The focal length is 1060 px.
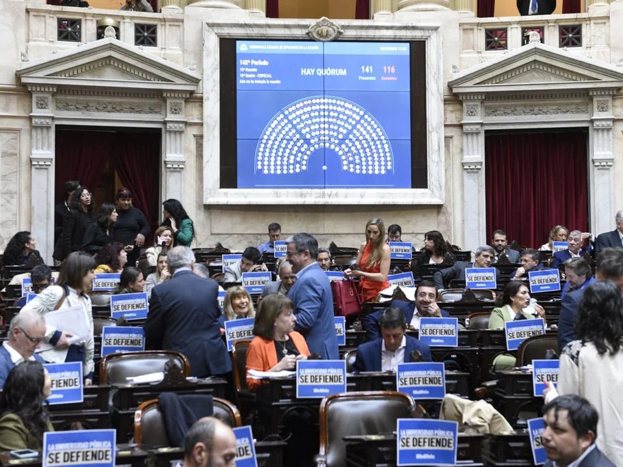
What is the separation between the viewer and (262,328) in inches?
267

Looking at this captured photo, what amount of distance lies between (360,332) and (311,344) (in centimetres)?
157

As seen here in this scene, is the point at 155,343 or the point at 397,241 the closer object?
the point at 155,343

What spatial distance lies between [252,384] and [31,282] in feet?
11.6

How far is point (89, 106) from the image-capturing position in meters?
15.1

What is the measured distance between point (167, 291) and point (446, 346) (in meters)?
2.25

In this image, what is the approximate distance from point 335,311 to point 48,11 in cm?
766

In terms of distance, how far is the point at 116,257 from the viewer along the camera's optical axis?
10.8 m

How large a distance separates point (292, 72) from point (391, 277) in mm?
5660

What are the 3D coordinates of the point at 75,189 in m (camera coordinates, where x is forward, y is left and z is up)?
(12.41, 2.77, 0.51)

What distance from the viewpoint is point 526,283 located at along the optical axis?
11.3 meters

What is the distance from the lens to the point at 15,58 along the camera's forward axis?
14.7 meters

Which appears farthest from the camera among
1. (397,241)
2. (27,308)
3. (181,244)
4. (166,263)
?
(397,241)

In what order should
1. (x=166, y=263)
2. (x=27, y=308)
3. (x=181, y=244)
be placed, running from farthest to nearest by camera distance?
(x=181, y=244) → (x=166, y=263) → (x=27, y=308)

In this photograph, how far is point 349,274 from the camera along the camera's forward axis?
9705 mm

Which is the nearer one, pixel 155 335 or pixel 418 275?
pixel 155 335

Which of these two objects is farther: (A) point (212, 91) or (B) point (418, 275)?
(A) point (212, 91)

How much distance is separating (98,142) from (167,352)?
9.35 meters

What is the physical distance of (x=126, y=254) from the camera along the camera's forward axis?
1127cm

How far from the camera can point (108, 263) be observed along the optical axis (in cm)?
1079

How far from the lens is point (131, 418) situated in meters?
6.06

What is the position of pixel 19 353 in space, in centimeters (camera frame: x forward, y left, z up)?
(570, 157, -65)

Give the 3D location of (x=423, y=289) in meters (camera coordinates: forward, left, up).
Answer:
(8.59, -0.90, -0.45)
